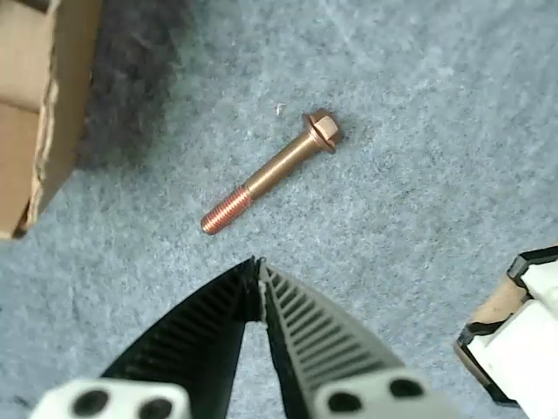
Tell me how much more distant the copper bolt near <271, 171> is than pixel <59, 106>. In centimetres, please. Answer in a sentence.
The extra depth of the copper bolt near <271, 171> over pixel <59, 106> is 5.6 centimetres.
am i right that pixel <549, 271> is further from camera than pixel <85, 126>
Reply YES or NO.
YES
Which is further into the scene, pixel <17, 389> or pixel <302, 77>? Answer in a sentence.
Between pixel <17, 389> and pixel <302, 77>, the more distant from the lens is pixel <17, 389>.
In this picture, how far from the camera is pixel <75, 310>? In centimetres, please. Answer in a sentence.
In this image, the depth of pixel <75, 310> is roughly 19.9 centimetres.
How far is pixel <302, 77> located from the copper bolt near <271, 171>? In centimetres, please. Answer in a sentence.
The copper bolt near <271, 171> lies at a distance from pixel <302, 77> of about 4.0 centimetres.
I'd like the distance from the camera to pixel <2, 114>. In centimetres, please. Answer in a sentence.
From where the picture was taken, pixel <2, 114> is about 14.0 centimetres away.
